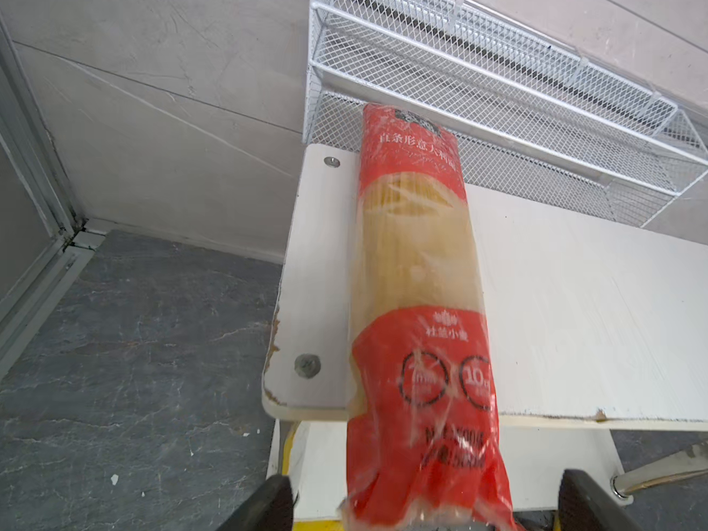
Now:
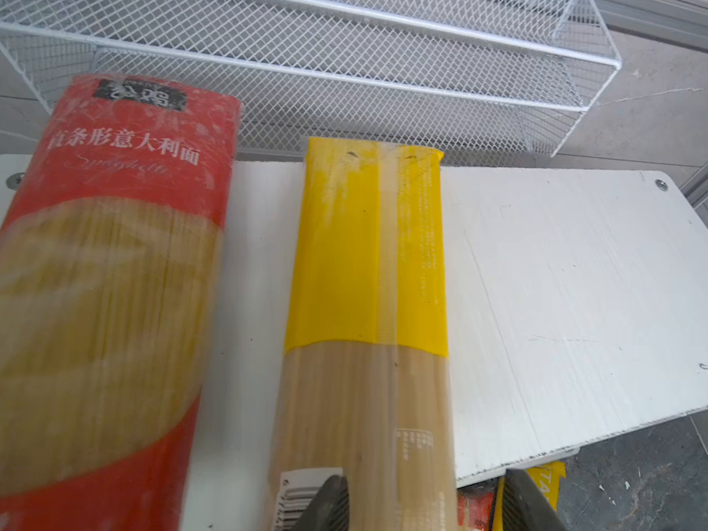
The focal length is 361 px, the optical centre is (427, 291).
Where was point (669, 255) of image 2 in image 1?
out of view
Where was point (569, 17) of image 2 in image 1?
[665, 129]
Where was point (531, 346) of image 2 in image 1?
[663, 345]
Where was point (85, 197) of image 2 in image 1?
[412, 172]
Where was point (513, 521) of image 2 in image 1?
on the gripper
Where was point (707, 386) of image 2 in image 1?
out of view
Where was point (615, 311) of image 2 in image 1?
out of view
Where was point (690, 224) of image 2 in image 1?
out of view
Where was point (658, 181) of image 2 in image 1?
out of view
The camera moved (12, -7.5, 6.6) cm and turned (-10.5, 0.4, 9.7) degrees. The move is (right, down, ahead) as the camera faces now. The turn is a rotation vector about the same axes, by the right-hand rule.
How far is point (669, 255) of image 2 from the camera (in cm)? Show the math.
Same point in image 1: out of view, so can't triangulate
Estimated depth ≈ 29.3 cm
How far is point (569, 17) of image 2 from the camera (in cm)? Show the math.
Same point in image 1: (665, 129)
Lens distortion: small, but non-square pixels can throw off triangulation
Estimated depth ≈ 35.3 cm
